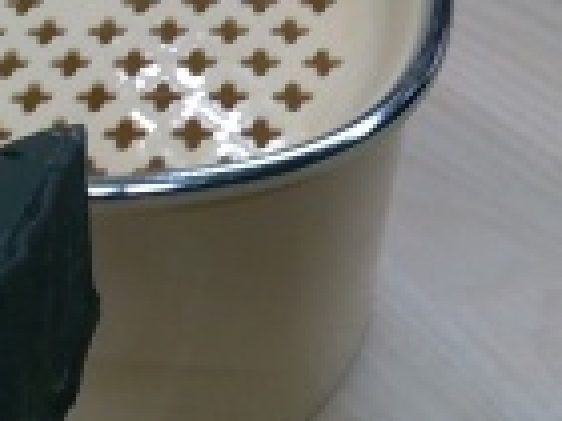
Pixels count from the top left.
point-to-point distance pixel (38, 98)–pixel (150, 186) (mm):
58
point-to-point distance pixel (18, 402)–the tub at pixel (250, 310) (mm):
89
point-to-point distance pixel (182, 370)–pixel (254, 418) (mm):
41
